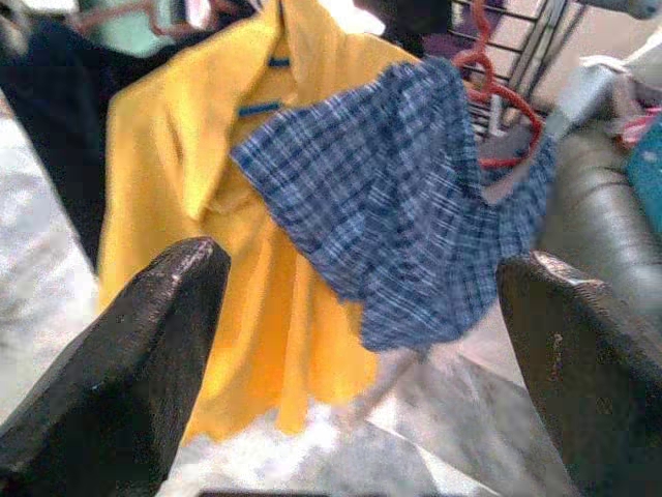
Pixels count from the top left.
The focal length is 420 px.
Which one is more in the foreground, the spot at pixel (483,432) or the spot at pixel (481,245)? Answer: spot at pixel (481,245)
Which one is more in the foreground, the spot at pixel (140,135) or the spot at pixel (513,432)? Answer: spot at pixel (140,135)
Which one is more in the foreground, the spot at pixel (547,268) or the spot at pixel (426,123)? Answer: spot at pixel (547,268)
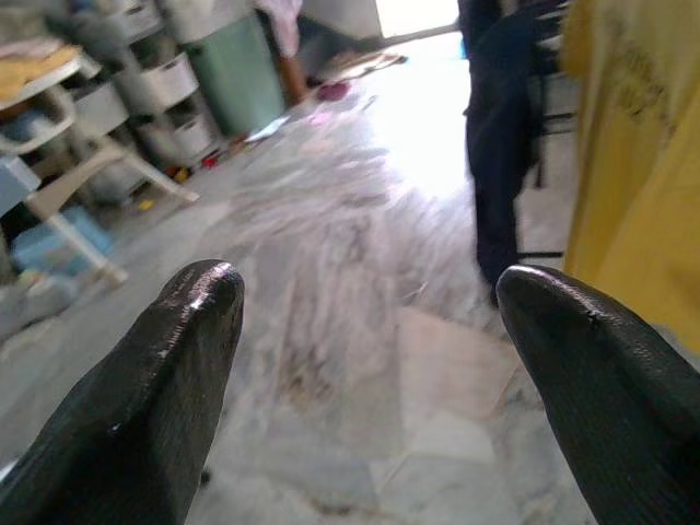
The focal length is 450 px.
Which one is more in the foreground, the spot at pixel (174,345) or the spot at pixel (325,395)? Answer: spot at pixel (174,345)
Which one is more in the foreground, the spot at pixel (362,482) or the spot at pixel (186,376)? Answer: spot at pixel (186,376)
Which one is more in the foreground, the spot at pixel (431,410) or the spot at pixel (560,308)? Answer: spot at pixel (560,308)
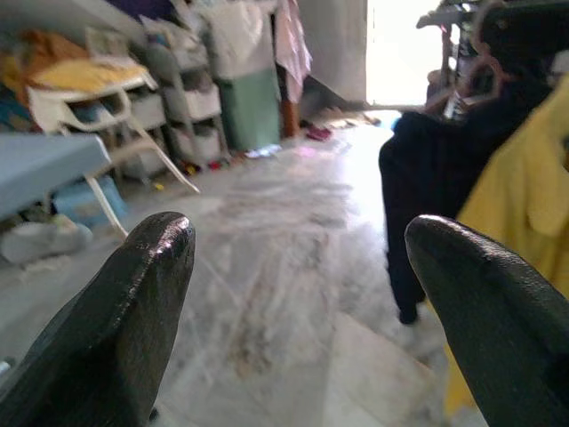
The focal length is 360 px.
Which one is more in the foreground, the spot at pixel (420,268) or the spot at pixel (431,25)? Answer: spot at pixel (420,268)
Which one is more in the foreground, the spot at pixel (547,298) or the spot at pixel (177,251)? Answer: spot at pixel (547,298)
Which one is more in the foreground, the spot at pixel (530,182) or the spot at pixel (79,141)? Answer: spot at pixel (530,182)
